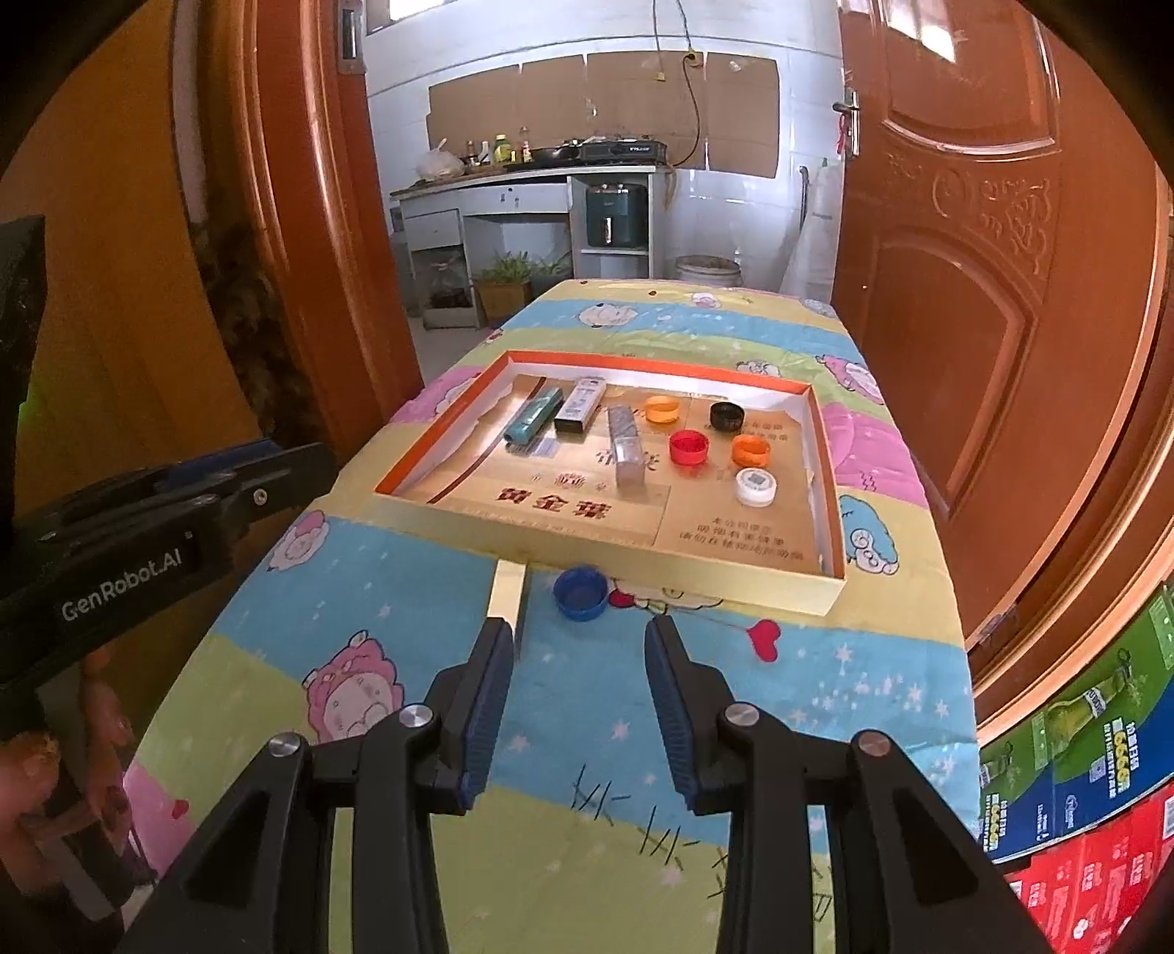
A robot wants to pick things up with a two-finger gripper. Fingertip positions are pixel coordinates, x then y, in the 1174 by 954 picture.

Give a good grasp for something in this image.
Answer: [[655, 450], [720, 458]]

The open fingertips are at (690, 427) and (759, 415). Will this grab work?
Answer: Yes

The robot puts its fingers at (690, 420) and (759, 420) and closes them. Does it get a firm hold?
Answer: Yes

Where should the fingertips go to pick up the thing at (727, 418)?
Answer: [[697, 416], [754, 427]]

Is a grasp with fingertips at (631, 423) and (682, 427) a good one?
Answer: No

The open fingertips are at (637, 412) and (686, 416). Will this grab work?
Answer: Yes

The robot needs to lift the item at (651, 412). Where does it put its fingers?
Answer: [[632, 412], [690, 416]]

